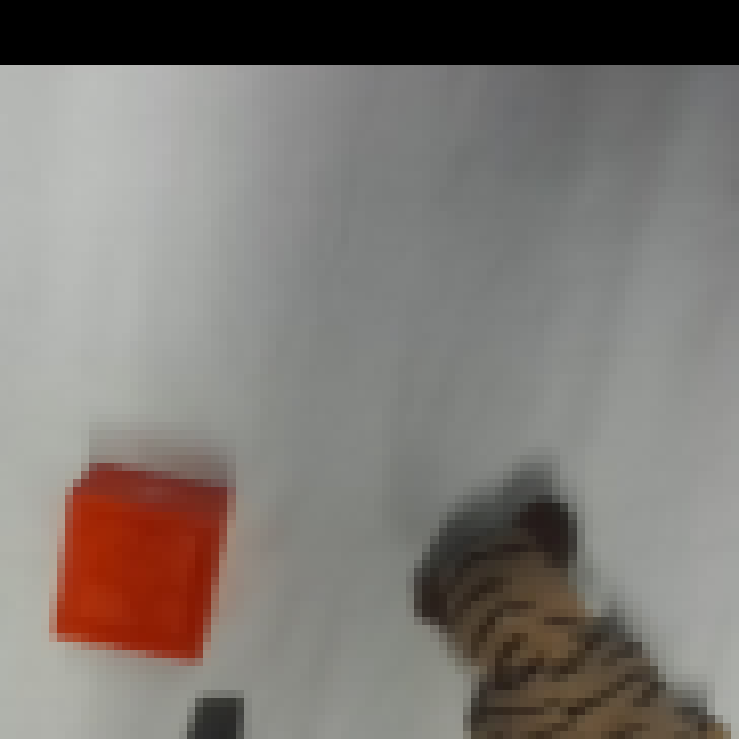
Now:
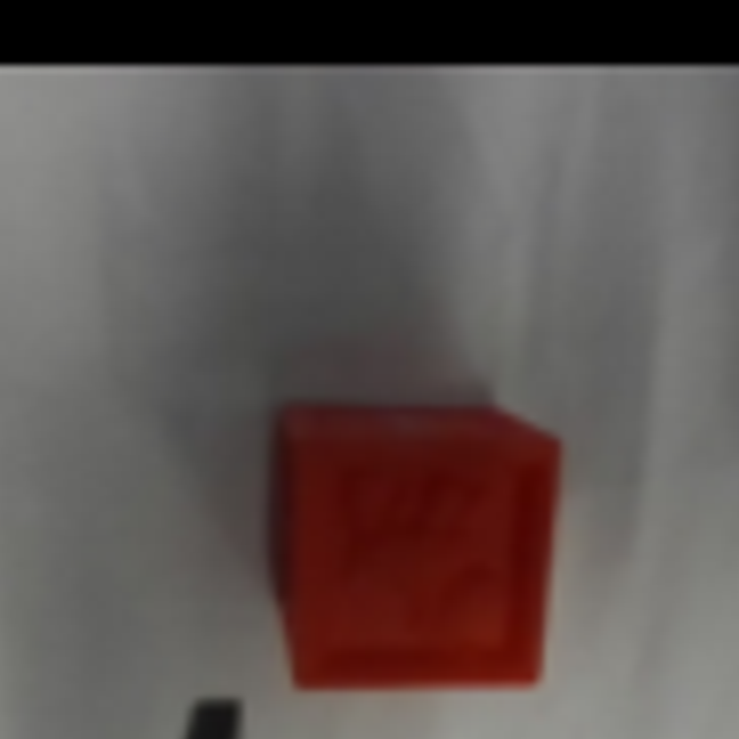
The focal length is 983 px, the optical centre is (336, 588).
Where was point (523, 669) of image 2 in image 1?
[192, 650]
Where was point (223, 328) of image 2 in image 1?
[72, 411]
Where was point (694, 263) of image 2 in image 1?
[370, 423]
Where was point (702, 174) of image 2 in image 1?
[380, 371]
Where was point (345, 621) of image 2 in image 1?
[88, 600]
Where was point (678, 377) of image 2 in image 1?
[354, 490]
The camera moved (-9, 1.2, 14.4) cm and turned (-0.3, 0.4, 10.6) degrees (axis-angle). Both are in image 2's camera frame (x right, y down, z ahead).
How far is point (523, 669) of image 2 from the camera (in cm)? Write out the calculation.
In image 1: (192, 650)
Lens distortion: small
Corrected for the turn = (192, 650) rotated by (0.3, -0.4, -10.6) degrees = (198, 671)
Disparity in x = 198 − 523 = -325 px
Pixels from centre = 198 − 336 = -138 px
Depth = (focal length × move right − pixels from centre × move ahead) / disparity = (983 × (-9) − (-138) × 14.4) / (-325) = (-8847 − (-1987.2)) / (-325) = -6859.8 / (-325) = 21.1 cm
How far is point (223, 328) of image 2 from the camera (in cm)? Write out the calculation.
In image 1: (72, 411)
Lens distortion: small
Corrected for the turn = (72, 411) rotated by (0.3, -0.4, -10.6) degrees = (36, 458)
Disparity in x = 36 − 223 = -187 px
Pixels from centre = 36 − 336 = -300 px
Depth = (focal length × move right − pixels from centre × move ahead) / disparity = (983 × (-9) − (-300) × 14.4) / (-187) = (-8847 − (-4320)) / (-187) = -4527 / (-187) = 24.2 cm
